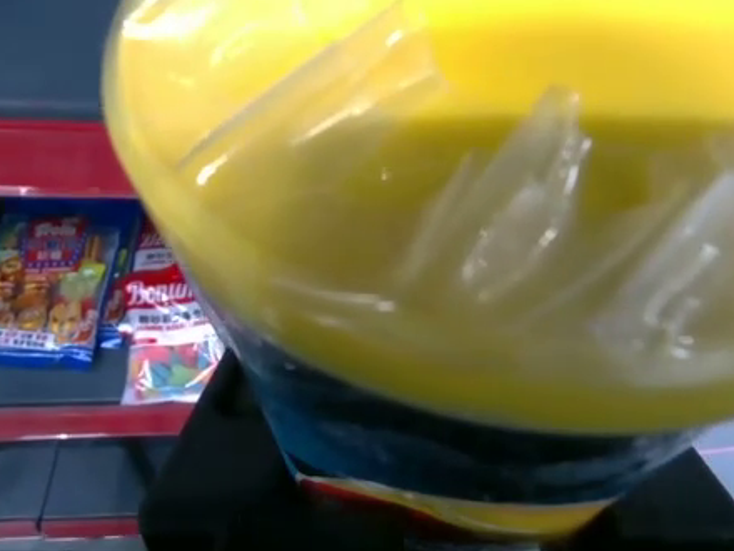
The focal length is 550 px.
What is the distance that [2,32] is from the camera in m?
0.32

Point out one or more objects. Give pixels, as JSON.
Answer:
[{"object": "held can", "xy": [499, 191]}]

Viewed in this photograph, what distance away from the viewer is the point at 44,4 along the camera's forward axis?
34.4 centimetres

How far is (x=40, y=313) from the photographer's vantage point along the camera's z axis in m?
0.64

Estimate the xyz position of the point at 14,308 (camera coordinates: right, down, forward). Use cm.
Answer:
(-40.9, 3.8, 63.3)

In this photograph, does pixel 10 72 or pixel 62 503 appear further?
pixel 62 503

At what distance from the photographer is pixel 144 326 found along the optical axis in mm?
638

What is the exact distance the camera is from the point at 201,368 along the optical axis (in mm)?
636

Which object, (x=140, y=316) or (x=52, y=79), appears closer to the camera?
(x=52, y=79)

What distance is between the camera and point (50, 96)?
0.29 m

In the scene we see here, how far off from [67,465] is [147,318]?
0.48 meters

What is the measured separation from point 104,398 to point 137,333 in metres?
0.08

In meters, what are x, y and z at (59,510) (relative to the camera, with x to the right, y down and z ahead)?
(-0.509, 0.388, 0.905)

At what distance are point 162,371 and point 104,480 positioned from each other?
17.33 inches

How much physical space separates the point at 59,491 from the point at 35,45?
0.84 meters

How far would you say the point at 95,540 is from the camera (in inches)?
35.68

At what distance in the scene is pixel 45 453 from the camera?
943mm
